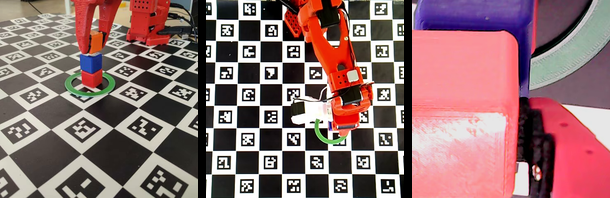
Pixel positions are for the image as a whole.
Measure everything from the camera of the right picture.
Work out how far the point at (582, 28) is from the camera's viewpoint.
9 centimeters

What's the camera depth reading for the point at (548, 61)?
10 centimeters

How far away from the viewer does the point at (560, 34) sit?
10 centimeters

Give the depth of the point at (542, 40) relative to the camera.
10 centimeters

Distance between the point at (560, 34) and the point at (548, 61) please
1 centimeter

